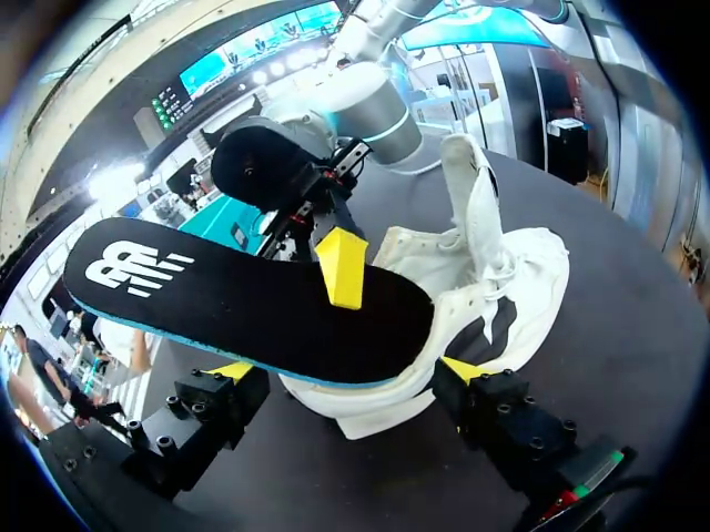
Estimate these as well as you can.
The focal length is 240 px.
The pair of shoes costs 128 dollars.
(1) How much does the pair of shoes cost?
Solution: 128 dollars
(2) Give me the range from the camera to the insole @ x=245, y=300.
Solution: Approximately 0.094 metres
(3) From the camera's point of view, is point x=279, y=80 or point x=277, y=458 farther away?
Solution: Point x=279, y=80
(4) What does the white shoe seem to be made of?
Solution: It seems to be made of soft fabric or leather.
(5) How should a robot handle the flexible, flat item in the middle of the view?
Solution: Grip it gently without creasing it.
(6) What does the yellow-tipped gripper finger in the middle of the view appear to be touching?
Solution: It appears to be touching a black insole with a white logo.
